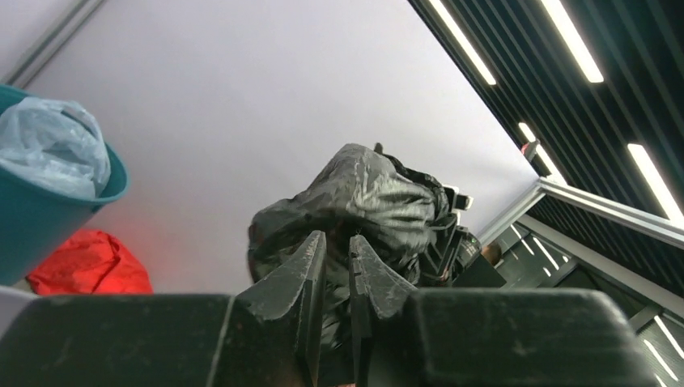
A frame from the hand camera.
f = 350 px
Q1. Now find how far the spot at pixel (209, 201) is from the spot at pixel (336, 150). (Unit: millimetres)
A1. 330 millimetres

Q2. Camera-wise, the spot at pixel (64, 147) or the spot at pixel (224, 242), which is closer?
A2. the spot at pixel (64, 147)

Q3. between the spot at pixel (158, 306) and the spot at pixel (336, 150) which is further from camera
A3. the spot at pixel (336, 150)

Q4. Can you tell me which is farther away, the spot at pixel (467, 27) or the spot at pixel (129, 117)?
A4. the spot at pixel (467, 27)

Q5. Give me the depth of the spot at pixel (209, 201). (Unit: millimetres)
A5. 842 millimetres

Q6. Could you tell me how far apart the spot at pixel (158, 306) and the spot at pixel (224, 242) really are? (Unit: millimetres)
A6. 893 millimetres

